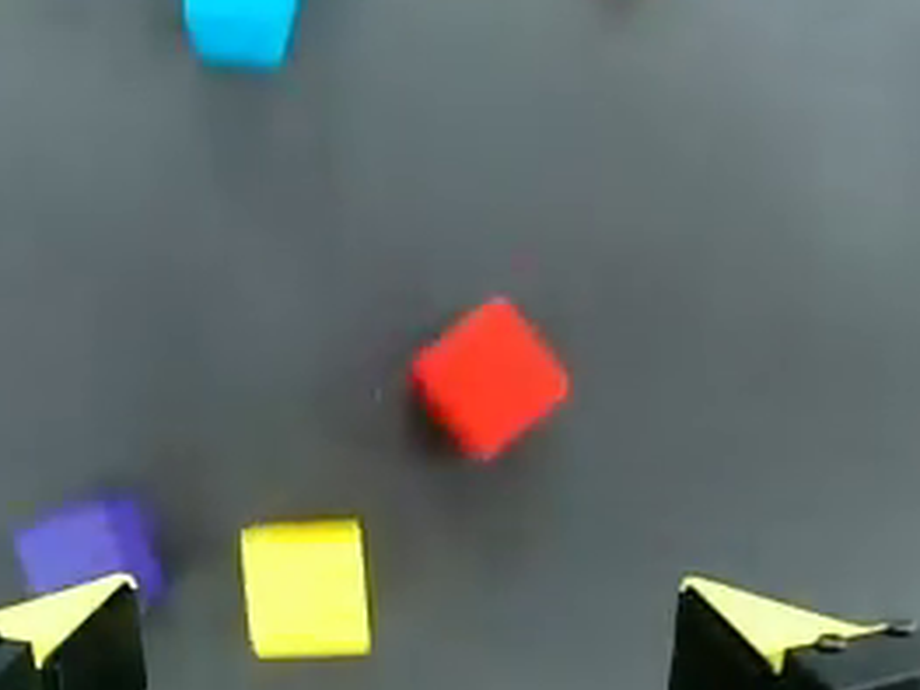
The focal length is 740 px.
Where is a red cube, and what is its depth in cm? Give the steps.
Location: (484, 376)
Endpoints: (438, 418), (540, 339)
Size in the image = √((540 − 438)² + (418 − 339)²) = 129 px
Physical size ≈ 3.5 cm
Depth = focal length × physical size / size in the image = 740 × 3.5 / 129 = 20.1 cm
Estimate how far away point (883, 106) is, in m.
0.26
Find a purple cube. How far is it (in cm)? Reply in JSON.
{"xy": [85, 541], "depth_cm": 18.1}
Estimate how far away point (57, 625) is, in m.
0.09
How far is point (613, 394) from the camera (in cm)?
22.6
